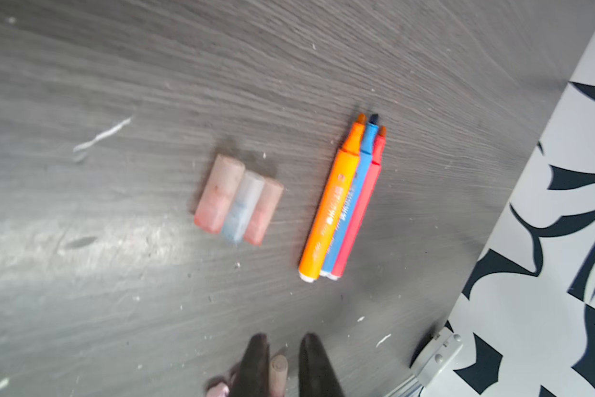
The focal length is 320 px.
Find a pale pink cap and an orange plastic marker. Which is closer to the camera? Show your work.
Pale pink cap: pixel (227, 170), depth ≈ 16.2 cm
Orange plastic marker: pixel (348, 155), depth ≈ 22.0 cm
Compare the depths: 16.2 < 22.0
Answer: pale pink cap
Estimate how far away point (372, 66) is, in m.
0.22
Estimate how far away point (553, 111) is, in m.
0.55
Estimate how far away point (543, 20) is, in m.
0.37
